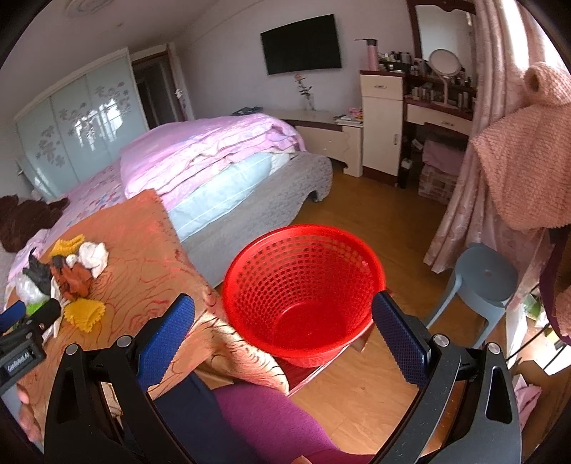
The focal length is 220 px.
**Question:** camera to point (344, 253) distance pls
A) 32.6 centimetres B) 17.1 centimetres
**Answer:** A)

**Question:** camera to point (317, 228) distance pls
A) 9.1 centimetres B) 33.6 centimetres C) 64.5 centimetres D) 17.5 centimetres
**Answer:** B)

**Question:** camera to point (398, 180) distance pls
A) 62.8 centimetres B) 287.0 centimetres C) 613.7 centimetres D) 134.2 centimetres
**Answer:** D)

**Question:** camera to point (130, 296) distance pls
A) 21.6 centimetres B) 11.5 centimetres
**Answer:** A)

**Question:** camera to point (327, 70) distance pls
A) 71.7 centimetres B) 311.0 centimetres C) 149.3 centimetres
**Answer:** C)

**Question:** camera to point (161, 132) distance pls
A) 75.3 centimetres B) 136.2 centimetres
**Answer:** B)

